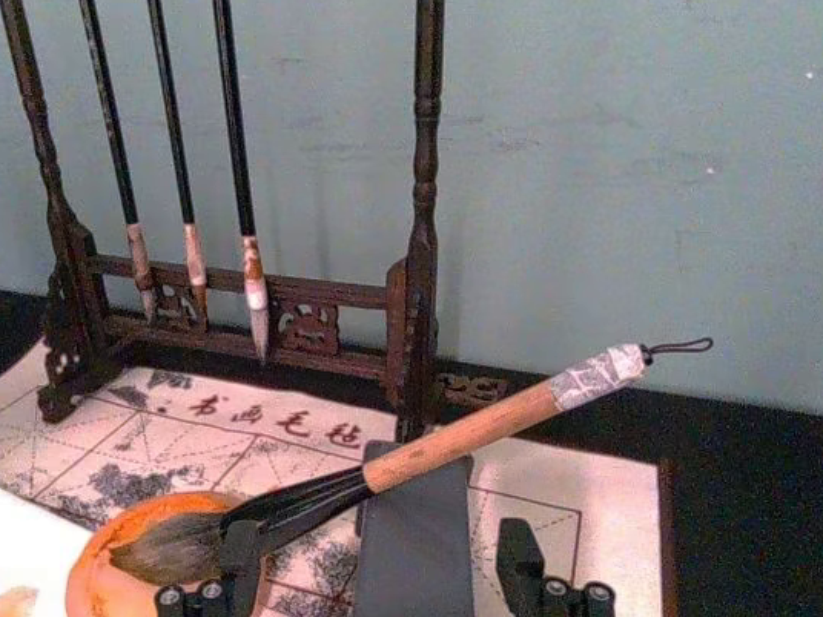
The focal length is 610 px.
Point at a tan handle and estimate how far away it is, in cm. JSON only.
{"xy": [530, 407], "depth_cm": 22.8}
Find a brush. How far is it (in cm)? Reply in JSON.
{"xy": [175, 550], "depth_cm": 27.8}
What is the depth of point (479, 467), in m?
0.365
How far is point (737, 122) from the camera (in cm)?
34.5
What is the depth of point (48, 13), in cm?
48.7
